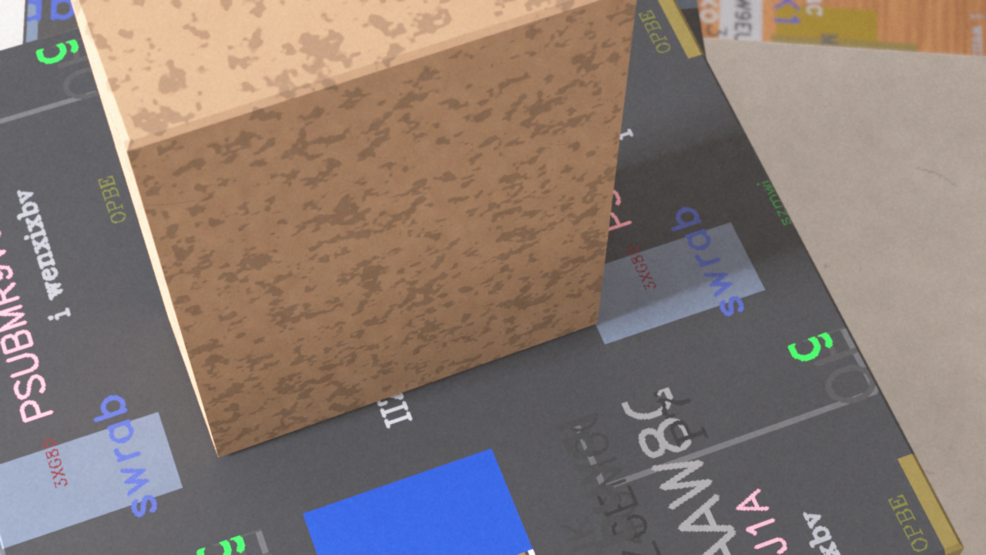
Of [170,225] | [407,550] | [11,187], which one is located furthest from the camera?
[11,187]

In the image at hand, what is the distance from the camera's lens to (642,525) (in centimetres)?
30.9

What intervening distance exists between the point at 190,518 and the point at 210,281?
0.196 ft

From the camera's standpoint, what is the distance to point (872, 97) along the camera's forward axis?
0.43m

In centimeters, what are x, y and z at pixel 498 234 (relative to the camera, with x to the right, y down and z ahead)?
(0.1, -0.6, 28.5)

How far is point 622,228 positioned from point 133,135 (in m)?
0.12

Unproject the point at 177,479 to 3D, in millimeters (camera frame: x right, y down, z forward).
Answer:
(-52, 34, 312)

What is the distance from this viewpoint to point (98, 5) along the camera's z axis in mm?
241

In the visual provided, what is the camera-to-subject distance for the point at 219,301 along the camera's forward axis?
270 millimetres

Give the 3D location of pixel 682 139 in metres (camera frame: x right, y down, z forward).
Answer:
(0.035, -0.025, 0.346)

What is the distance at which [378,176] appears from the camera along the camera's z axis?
25.8 centimetres

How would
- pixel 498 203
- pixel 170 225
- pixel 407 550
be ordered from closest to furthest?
pixel 170 225, pixel 498 203, pixel 407 550

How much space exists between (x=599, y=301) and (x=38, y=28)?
0.490ft

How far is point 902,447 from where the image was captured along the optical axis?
31.6 cm

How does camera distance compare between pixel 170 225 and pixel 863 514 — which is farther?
pixel 863 514

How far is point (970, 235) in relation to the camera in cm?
41.1

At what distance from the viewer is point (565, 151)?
27.2cm

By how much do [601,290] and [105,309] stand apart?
86mm

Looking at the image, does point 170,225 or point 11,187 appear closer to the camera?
point 170,225

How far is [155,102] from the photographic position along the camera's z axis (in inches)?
9.20

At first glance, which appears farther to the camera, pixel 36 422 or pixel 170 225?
pixel 36 422

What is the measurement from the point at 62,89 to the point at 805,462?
0.498 ft
